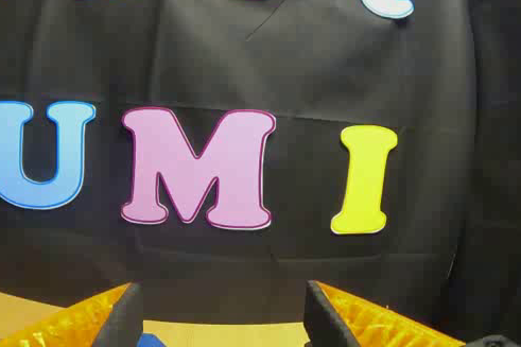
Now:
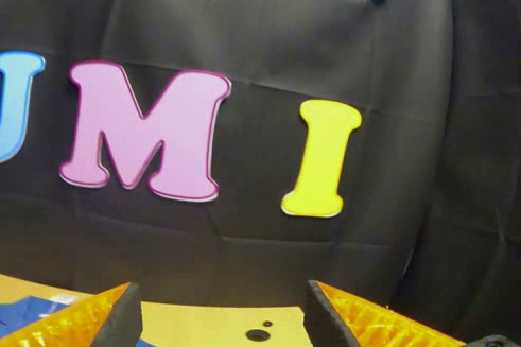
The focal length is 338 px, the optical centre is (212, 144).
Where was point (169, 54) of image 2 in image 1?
[214, 94]
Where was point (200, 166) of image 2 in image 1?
[253, 197]
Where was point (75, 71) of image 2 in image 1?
[127, 118]
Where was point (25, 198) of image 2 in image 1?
[89, 238]
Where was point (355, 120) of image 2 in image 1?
[392, 140]
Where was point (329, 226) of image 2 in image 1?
[375, 241]
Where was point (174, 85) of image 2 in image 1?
[223, 125]
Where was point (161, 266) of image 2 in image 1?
[222, 291]
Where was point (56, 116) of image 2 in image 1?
[112, 160]
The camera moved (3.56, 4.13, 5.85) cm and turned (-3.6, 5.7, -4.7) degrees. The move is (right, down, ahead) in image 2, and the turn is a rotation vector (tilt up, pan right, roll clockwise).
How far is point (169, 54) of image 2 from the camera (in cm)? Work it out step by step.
In image 1: (214, 94)
Lens distortion: too large to triangulate
Estimated depth ≈ 72.9 cm
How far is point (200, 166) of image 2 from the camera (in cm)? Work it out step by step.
In image 1: (253, 197)
Lens distortion: too large to triangulate
Estimated depth ≈ 73.8 cm
